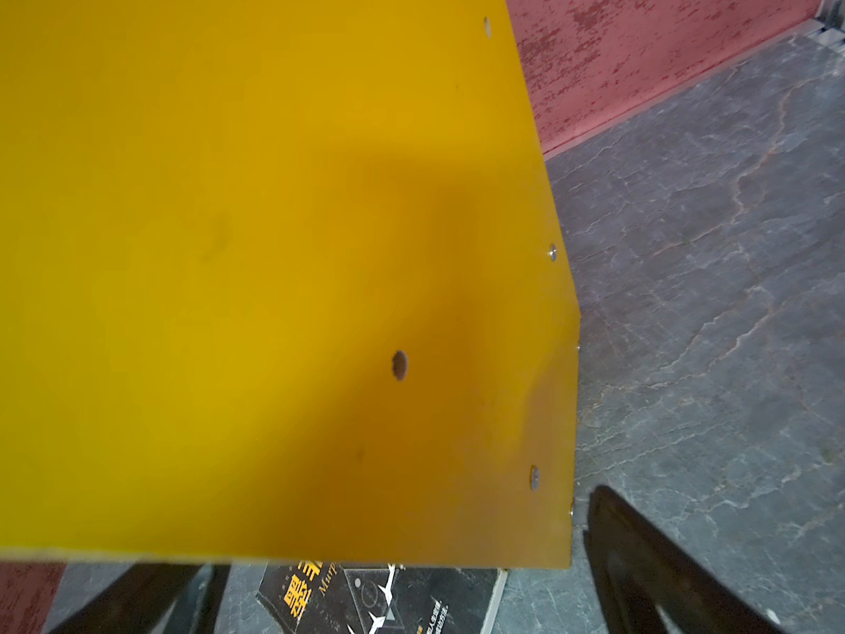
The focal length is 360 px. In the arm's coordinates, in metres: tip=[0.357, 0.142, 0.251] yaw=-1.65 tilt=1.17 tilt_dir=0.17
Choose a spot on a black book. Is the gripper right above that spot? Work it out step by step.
Black book: pixel (388, 604)
Spot straight below the gripper: (541, 553)
Offset right in the image: about -0.140 m
Offset up in the image: about -0.023 m
Image right, in the arm's axes = (cos(yaw), sin(yaw)) = (cos(-1.65), sin(-1.65)) = (-0.079, -0.997)
Image up, in the arm's axes = (-sin(yaw), cos(yaw)) = (0.997, -0.079)
Move = offset right * image right + offset up * image up = -0.140 * (-0.079, -0.997) + (-0.023) * (0.997, -0.079) = (-0.012, 0.141) m
Target = tip + move = (0.357, 0.142) + (-0.012, 0.141) = (0.345, 0.283) m
Distance to move = sqrt((-0.012)^2 + 0.141^2) = 0.142 m
Lined up (within 0.02 m)? 0.142 >= 0.02, so no
